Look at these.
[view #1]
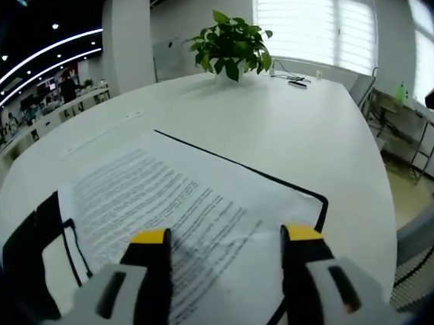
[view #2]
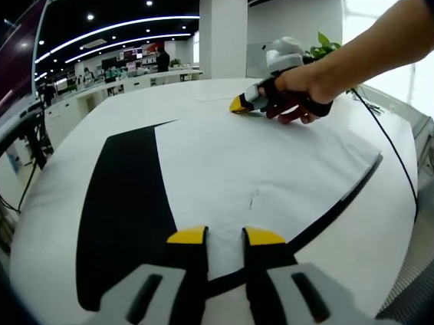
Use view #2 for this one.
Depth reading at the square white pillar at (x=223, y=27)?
207.3 centimeters
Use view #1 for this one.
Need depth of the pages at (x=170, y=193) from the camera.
15.9 centimeters
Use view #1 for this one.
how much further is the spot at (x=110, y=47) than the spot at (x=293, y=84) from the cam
94.9 centimeters
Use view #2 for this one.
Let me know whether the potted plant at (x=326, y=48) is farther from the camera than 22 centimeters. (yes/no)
Yes
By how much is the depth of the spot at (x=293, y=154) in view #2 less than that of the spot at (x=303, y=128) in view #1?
8.2 centimeters
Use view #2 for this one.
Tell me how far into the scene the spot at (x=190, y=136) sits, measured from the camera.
26.3 centimeters
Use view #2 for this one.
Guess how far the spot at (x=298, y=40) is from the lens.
204.0 centimeters
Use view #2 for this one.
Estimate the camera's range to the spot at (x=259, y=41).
288.1 centimeters
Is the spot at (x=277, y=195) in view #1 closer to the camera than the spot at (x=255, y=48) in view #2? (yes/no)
Yes
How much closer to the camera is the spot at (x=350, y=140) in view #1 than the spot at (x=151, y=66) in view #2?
347.6 centimeters
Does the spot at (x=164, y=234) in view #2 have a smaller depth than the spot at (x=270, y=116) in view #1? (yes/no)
Yes
